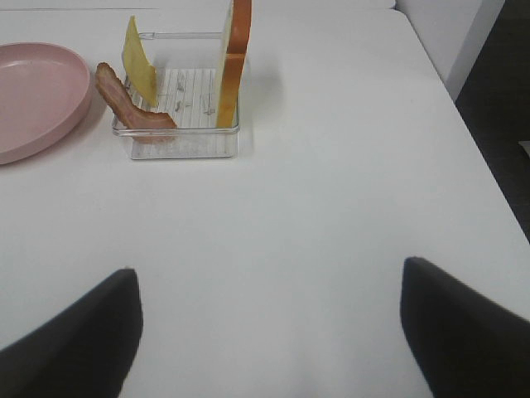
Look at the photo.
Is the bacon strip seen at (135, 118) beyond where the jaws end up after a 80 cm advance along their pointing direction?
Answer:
nope
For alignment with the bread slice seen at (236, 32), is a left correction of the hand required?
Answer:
yep
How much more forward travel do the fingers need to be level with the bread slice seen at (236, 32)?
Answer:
approx. 34.0 cm
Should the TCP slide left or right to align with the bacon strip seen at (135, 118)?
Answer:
left
